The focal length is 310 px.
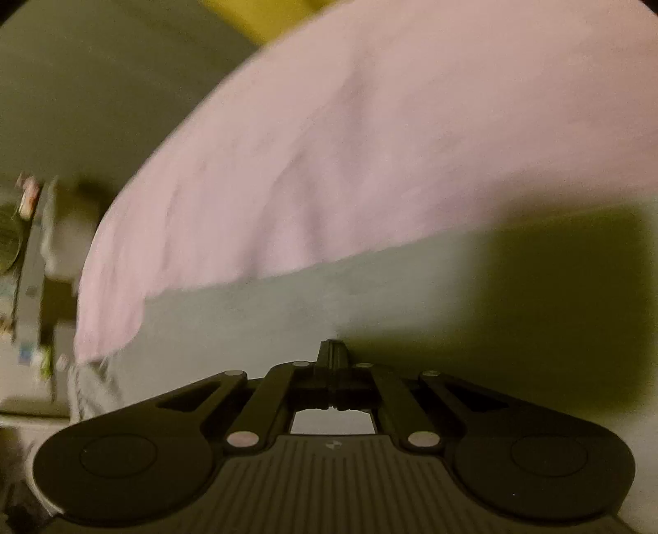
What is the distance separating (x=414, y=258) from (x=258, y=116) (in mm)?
197

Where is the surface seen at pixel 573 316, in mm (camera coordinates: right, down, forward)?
(97, 14, 95)

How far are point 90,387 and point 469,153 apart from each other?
59.2cm

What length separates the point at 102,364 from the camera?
1.166 ft

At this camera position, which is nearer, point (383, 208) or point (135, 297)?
point (383, 208)

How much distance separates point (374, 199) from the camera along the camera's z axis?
0.160 meters

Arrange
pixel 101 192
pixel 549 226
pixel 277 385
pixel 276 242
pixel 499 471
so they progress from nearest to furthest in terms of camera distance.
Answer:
pixel 499 471, pixel 277 385, pixel 549 226, pixel 276 242, pixel 101 192

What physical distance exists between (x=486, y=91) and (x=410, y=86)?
0.160 ft

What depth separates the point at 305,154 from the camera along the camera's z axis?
19.3 centimetres

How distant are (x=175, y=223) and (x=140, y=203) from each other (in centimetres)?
13.8

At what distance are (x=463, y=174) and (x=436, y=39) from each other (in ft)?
0.373

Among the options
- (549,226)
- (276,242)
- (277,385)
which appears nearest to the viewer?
(277,385)

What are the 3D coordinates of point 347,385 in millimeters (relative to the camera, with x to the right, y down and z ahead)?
(4, 32, 92)

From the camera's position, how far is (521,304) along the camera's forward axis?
0.110 m

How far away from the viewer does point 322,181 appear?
0.180m

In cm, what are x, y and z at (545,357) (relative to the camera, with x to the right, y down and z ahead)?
(8.6, 3.1, 10.0)

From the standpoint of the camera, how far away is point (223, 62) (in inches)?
32.77

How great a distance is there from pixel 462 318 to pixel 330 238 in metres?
0.083

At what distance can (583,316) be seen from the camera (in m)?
0.093

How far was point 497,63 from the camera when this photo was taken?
12.6 centimetres

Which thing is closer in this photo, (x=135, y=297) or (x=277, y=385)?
(x=277, y=385)

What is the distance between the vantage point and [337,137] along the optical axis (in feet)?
0.593
